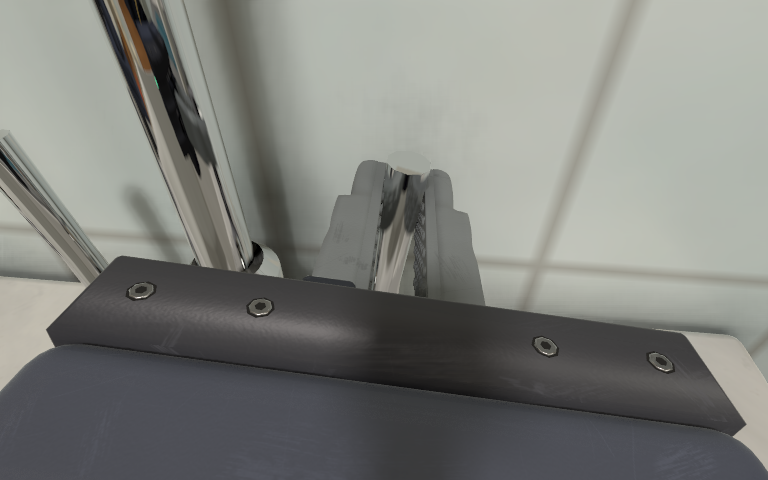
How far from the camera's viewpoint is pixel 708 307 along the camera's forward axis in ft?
0.796

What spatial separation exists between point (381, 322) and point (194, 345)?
0.099 ft

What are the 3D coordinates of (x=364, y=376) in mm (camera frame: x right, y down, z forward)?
(-3, 21, 64)

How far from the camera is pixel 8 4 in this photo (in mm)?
168

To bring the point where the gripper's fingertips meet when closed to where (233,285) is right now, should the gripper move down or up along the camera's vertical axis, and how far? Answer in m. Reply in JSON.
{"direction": "down", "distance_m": 0.029}

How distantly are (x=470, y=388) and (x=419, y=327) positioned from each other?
14 mm

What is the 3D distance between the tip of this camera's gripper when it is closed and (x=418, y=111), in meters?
0.041

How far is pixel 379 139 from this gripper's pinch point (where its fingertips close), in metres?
0.040

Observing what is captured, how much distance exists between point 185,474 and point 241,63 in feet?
0.547

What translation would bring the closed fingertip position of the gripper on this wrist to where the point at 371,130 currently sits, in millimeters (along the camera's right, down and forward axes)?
(-13, -30, 26)

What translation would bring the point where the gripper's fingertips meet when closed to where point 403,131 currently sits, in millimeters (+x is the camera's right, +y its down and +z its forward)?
(2, -29, 25)

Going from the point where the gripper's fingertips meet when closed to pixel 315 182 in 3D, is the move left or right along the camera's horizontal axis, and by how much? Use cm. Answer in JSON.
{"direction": "left", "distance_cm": 4.2}

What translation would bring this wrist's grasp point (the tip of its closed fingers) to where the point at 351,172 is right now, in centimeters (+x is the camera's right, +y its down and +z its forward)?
(-2.3, -1.3, 4.3)

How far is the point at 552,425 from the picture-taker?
0.059 meters

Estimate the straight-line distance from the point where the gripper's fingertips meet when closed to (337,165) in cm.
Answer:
5.3

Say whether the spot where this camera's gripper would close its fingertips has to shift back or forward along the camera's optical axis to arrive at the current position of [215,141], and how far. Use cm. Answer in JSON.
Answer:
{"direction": "back", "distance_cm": 2.7}

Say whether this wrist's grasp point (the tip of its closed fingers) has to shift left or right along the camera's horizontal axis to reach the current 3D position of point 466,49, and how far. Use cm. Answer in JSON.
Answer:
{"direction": "right", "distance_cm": 2.6}

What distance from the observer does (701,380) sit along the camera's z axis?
7.1 centimetres

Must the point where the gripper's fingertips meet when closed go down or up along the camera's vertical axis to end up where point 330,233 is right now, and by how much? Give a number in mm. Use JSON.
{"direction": "down", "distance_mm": 19}

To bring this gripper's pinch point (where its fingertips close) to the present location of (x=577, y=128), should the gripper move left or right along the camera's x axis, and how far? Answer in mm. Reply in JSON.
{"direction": "right", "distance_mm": 77}
